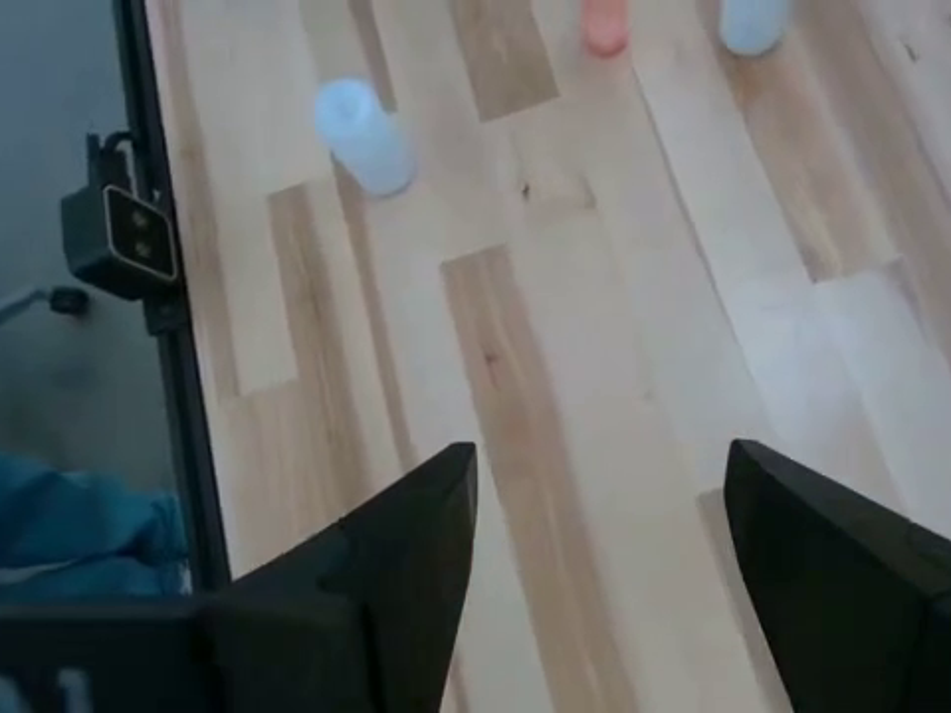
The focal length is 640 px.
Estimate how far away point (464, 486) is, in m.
0.09
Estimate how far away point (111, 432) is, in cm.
119.4
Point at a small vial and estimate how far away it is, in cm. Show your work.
Location: (359, 129)
Opposite edges: (327, 85), (399, 190)
Span in pixels = √((399 − 327)² + (190 − 85)²) = 127 px
True span ≈ 6.3 cm
Distance from the camera = focal length × true span / span in pixels = 640 × 6.3 / 127 = 31.7 cm
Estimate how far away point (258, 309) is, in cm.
35.1
